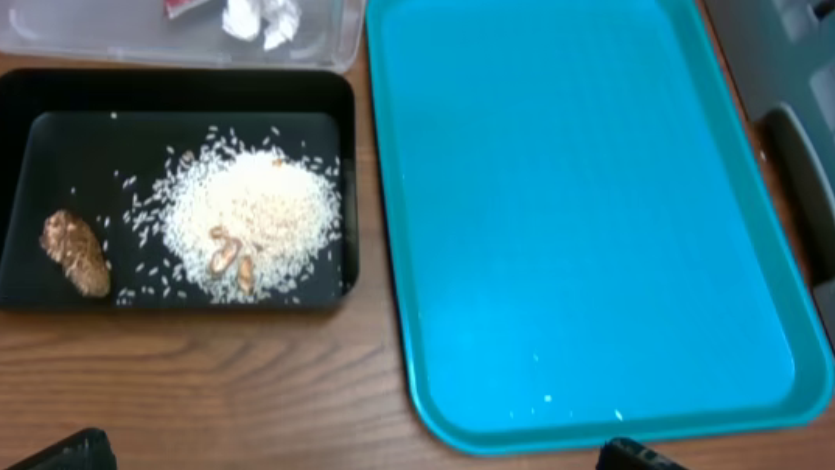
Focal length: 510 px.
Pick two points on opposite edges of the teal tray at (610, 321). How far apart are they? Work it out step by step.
True size: about 30.8 cm
Edge pixels: (389, 232), (768, 193)
Size in pixels = sqrt((768 - 389)^2 + (232 - 193)^2) = 381 px
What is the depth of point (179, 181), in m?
0.39
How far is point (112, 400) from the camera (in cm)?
33.7
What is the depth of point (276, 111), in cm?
41.3
